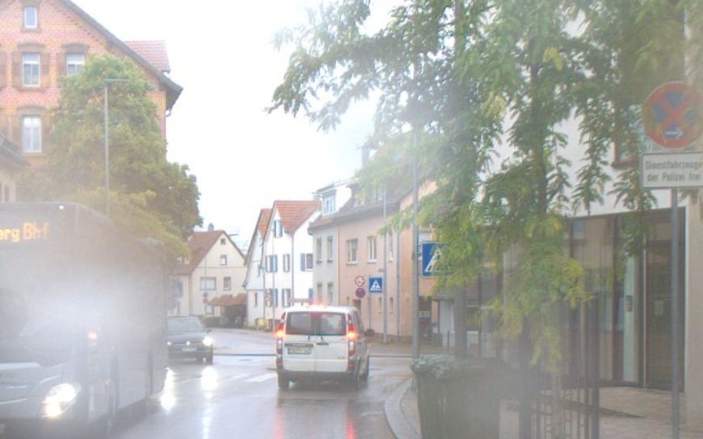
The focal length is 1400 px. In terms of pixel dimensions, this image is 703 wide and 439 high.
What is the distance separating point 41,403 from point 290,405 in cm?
1461

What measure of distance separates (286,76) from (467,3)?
1834mm

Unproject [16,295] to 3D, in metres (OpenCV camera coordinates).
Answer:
(-4.13, 0.88, 16.99)

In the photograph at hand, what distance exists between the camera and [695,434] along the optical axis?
615 inches

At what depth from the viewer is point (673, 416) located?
17923 mm

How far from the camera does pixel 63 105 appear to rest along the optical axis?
6450 centimetres

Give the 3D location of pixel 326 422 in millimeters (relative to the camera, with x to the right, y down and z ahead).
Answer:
(-550, 4312, 30996)

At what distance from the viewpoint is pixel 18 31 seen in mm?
68187

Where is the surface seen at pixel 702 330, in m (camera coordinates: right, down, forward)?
(4.02, 1.22, 16.30)

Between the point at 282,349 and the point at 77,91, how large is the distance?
35.2m

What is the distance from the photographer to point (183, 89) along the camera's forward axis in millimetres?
69189

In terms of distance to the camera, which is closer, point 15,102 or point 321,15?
point 321,15

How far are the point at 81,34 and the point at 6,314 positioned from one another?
176 feet

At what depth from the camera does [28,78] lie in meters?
68.4

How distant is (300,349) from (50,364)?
1449 centimetres

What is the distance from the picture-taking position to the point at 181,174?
62217 millimetres

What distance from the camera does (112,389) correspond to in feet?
63.3

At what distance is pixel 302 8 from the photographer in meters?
13.3

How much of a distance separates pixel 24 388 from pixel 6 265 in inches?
59.2
